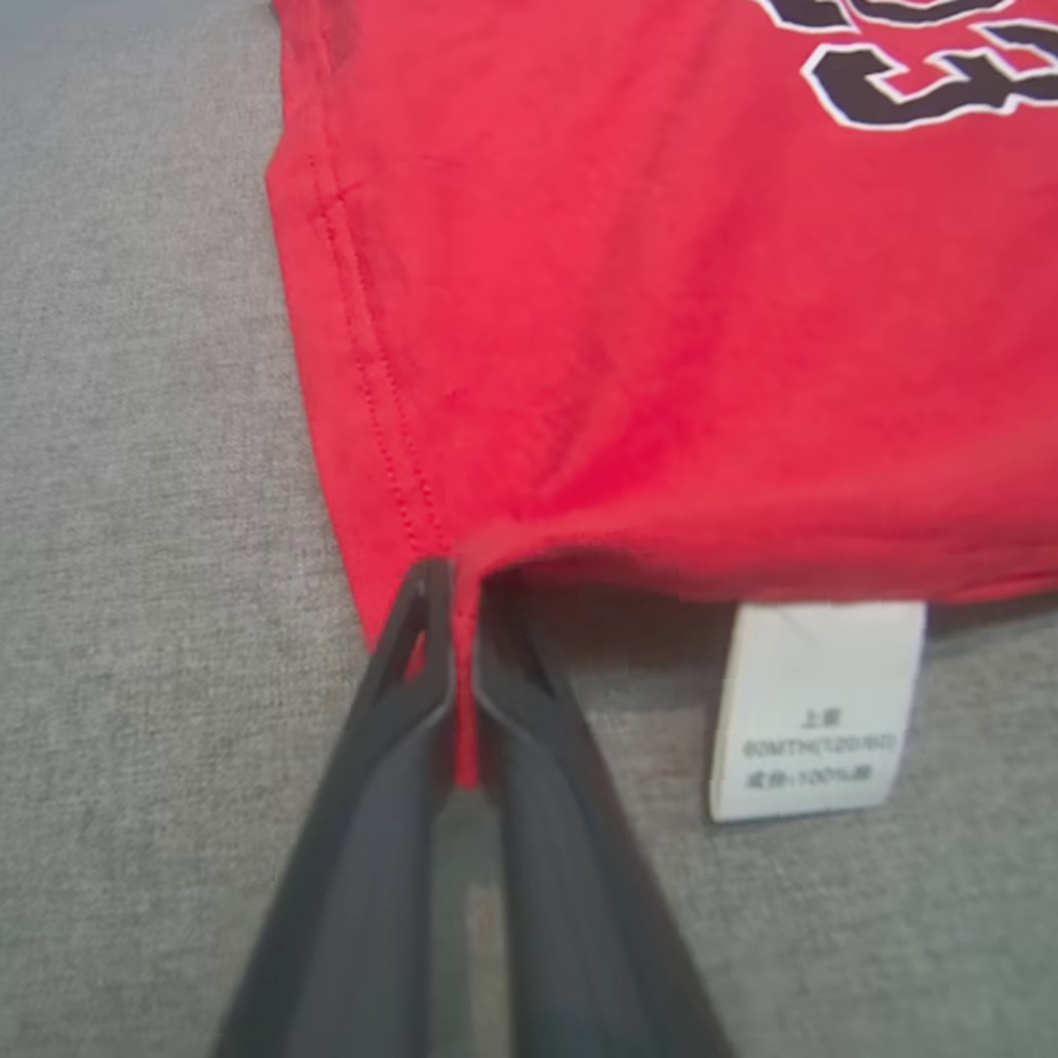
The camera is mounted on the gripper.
Depth of the garment from the viewer? Give it in m. Digits only.
0.154
Range to the white care label? Give it in m. Digits only.
0.103
How wide is the white care label, so I know how far to open the claw? Give it in m. Digits only.
0.026
I want to know how far the garment near (880,258) is from the white care label near (825,657). Give it in m. Digits only.
0.095
